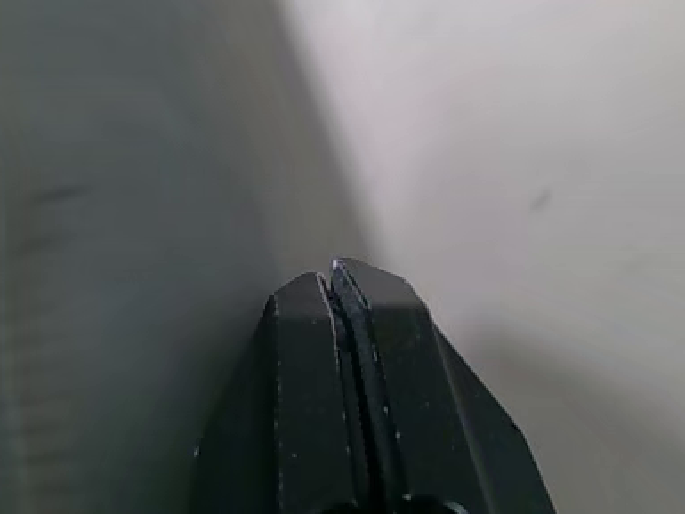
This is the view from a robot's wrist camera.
the spot at (625, 269) depth: 4.3 in.
camera-to-spot at (566, 182) distance: 4.6 in.
measured depth of the spot at (260, 449): 2.5 in.
